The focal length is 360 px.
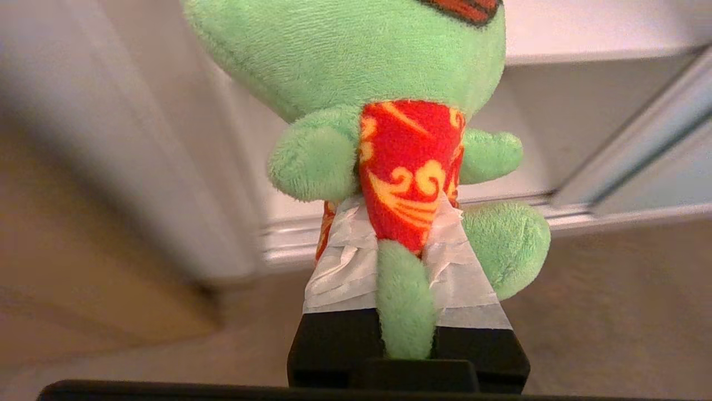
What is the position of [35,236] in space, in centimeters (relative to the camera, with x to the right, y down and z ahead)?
(-30.2, 2.9, 33.4)

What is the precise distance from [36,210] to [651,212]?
124.4 centimetres

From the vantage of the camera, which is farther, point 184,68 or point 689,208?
point 689,208

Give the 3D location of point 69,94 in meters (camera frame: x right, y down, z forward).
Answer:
(-0.272, -0.105, 0.337)

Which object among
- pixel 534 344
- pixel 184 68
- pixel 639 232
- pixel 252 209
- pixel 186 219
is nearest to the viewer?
pixel 184 68

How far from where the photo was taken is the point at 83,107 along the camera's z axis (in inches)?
13.85

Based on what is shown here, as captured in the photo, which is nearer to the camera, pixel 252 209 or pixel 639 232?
pixel 252 209

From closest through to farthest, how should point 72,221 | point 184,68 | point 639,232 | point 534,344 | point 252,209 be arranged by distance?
point 72,221 < point 184,68 < point 252,209 < point 534,344 < point 639,232

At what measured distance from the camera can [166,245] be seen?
62.7cm

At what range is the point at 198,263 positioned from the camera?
0.718 metres

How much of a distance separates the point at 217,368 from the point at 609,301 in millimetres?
952

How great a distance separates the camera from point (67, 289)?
0.435 metres

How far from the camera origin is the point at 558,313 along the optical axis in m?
0.879

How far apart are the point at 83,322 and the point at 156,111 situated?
0.387m

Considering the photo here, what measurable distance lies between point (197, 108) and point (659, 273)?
3.838 feet

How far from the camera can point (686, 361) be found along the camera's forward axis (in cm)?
84.3

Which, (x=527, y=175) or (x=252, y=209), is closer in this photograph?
(x=252, y=209)

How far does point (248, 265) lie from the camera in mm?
780

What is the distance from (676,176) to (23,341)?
1290 millimetres

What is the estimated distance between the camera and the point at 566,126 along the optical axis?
88.7 centimetres

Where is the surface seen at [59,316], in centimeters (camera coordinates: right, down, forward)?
(-42.3, 15.6, 50.5)

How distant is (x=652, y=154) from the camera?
750 mm

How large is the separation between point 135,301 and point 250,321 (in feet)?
1.112
